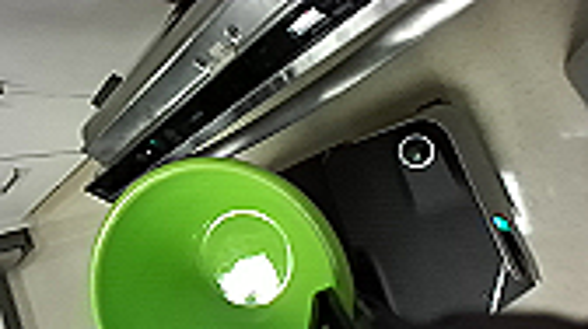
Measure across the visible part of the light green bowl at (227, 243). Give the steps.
Actual size: about 14.1 cm
Edge pixels: (96, 243), (337, 243)
Size in pixels = 337 - 96 = 241 px
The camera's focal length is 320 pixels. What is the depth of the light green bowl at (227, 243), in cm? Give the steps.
Depth = focal length * actual size / size in pixels = 320 * 14.1 / 241 = 18.7 cm
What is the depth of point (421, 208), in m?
0.51
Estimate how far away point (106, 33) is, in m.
0.84
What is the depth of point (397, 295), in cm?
53.2
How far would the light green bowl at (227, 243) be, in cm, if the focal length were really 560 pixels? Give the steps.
Depth = focal length * actual size / size in pixels = 560 * 14.1 / 241 = 32.8 cm
